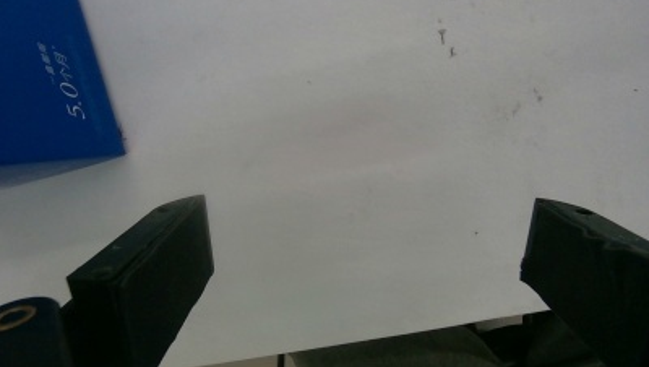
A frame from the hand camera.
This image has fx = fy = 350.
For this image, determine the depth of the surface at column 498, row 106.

7.3 in

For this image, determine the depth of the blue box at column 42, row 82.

6.1 in

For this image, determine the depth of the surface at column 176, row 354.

8.6 in

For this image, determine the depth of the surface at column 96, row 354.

2.4 in

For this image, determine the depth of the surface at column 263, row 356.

8.5 in

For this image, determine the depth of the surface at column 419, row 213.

7.8 in

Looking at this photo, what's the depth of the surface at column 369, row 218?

7.9 in

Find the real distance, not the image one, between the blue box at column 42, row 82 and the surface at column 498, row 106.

8.6 in

